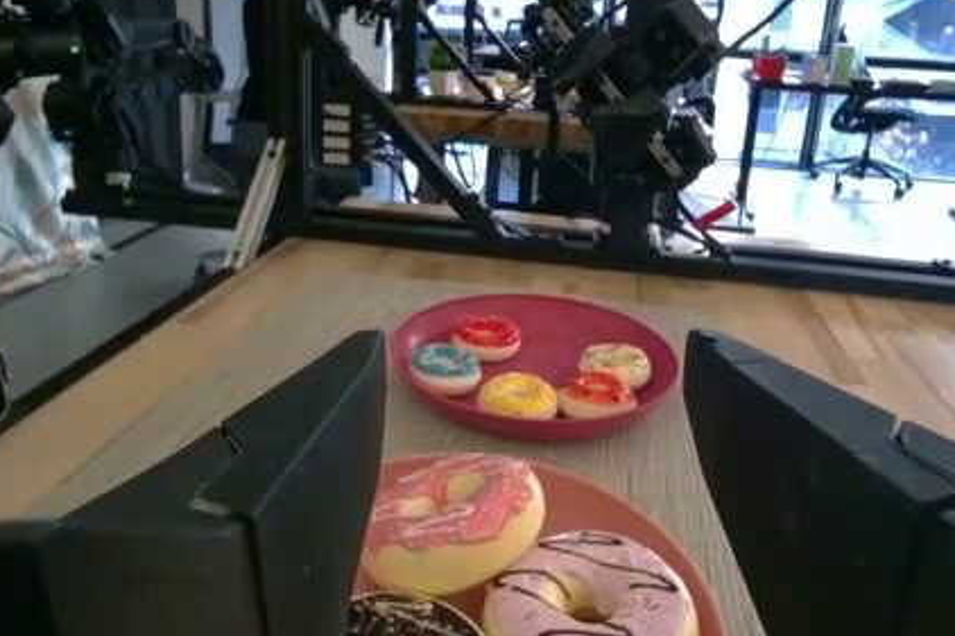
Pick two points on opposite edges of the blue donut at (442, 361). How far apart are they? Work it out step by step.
Real span ≈ 4.6 cm
Opposite edges: (413, 361), (478, 361)
Span in the image = 478 − 413 = 65 px
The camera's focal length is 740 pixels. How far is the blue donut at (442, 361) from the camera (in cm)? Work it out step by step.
Distance from the camera = focal length × real span / span in the image = 740 × 4.6 / 65 = 52.4 cm
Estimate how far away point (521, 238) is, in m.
0.767
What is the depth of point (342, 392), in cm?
8.2
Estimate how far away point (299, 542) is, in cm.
6.8
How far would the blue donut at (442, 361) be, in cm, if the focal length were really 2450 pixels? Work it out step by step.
Distance from the camera = focal length × real span / span in the image = 2450 × 4.6 / 65 = 173.4 cm
